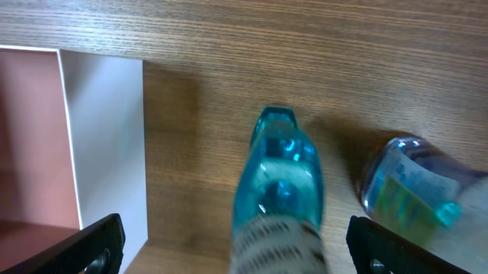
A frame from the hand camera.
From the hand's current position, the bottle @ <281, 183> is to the right.
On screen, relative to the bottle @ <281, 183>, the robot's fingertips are lower.
